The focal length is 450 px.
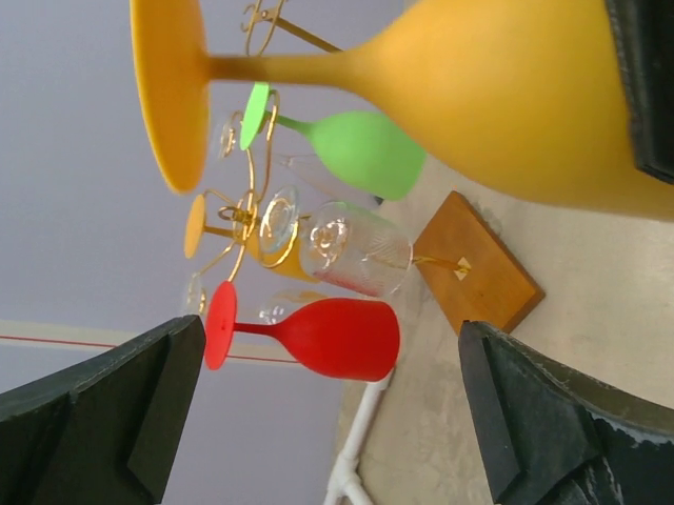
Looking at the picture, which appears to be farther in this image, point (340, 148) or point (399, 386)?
point (399, 386)

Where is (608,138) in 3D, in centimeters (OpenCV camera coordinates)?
(6.9, -2.9, 11.1)

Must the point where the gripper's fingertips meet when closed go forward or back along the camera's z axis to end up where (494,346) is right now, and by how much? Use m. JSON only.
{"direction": "back", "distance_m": 0.030}

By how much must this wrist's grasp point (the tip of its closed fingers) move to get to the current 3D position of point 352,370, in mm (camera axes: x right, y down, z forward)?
(17, 85, 273)

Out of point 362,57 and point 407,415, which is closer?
point 362,57

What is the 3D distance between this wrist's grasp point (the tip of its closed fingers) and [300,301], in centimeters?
37.4

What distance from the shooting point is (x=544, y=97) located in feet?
0.359

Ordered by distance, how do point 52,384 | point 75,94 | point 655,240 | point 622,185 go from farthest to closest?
point 75,94
point 655,240
point 622,185
point 52,384

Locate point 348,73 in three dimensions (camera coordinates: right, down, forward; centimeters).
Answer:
(0.3, -5.3, 13.3)

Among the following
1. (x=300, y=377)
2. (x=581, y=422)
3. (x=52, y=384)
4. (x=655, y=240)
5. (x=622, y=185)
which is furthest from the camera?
(x=300, y=377)

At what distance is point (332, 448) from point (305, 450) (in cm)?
5.2

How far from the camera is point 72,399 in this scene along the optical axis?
0.085 meters

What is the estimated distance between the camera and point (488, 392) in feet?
0.397

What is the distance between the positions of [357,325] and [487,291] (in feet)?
0.688

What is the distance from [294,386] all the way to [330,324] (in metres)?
0.400

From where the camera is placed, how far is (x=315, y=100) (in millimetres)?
820

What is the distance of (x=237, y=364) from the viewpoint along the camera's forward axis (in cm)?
72.8

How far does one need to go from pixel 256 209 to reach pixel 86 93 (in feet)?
1.280

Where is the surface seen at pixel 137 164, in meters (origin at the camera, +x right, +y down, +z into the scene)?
(-0.292, -0.128, 0.672)

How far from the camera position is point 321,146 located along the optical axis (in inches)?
17.15

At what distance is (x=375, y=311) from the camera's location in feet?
1.417

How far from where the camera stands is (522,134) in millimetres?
116

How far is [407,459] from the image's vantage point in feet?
2.061

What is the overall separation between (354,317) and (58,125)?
0.503 metres

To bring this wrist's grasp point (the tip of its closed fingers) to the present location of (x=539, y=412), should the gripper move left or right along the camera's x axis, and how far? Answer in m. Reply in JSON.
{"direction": "right", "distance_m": 0.043}

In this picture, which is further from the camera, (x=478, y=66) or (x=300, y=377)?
(x=300, y=377)

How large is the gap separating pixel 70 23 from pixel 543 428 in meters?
0.771
